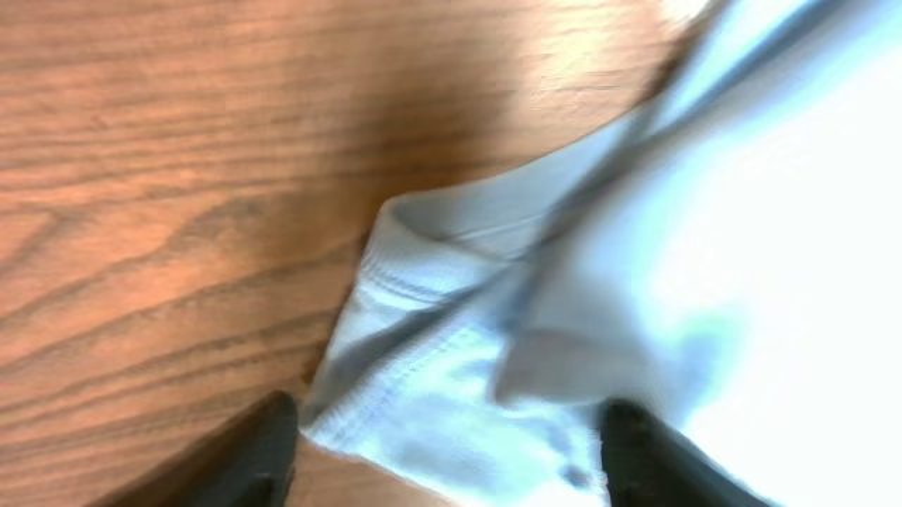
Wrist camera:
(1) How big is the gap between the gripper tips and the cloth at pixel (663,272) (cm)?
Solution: 7.0
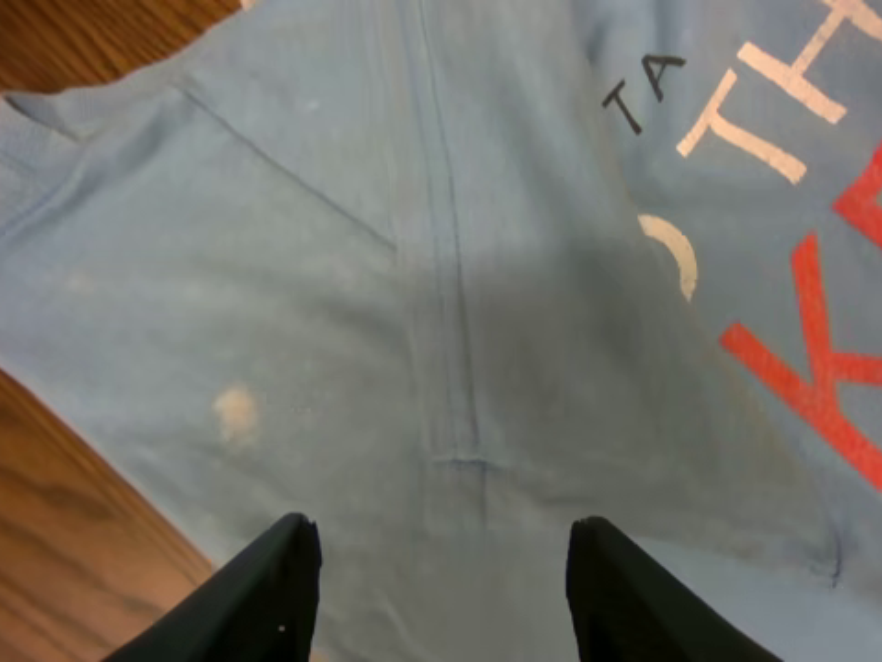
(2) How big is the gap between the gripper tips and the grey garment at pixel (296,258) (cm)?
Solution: 10.5
